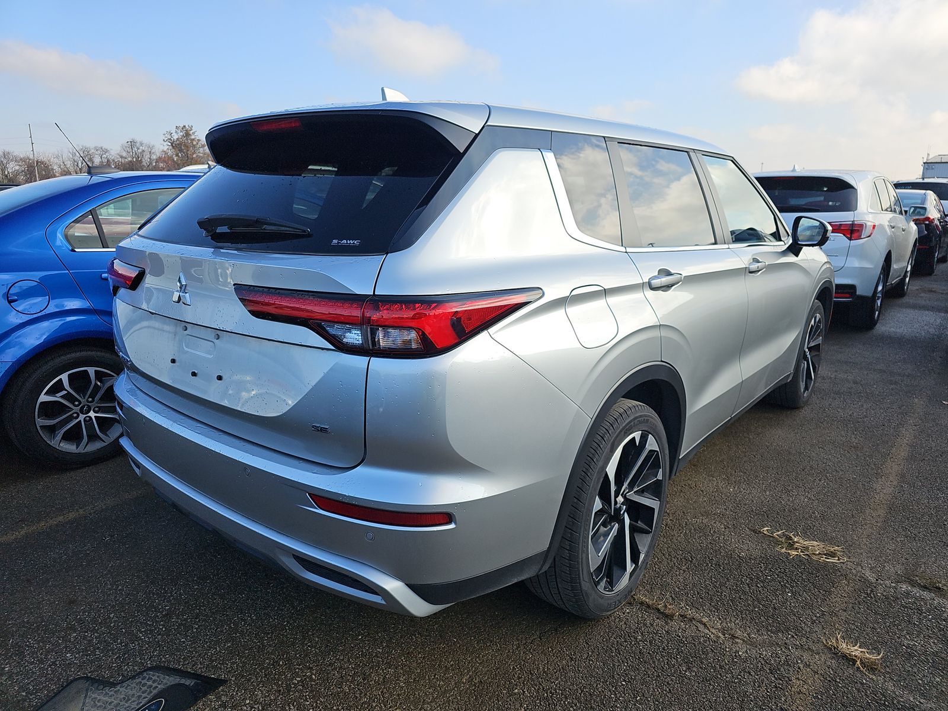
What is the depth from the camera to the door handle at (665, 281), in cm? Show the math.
Edges: (647, 281), (683, 279)
Real span parallel to the image plane ~ 11.2 cm
Span in the image = sqrt((683 - 647)**2 + (281 - 279)**2) = 36 px
Focal length ~ 630 px
Depth = focal length * real span / span in the image = 630 * 11.2 / 36 = 196.0 cm
